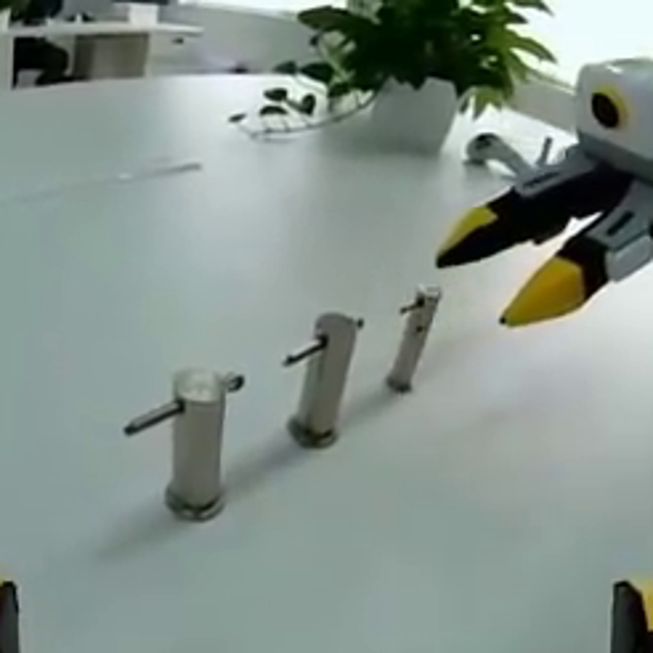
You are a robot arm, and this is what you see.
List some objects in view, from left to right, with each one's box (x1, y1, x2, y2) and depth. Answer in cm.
metal cylinder with pin: [125, 369, 244, 520], 19.5 cm
metal cylinder with pin: [284, 313, 364, 449], 24.8 cm

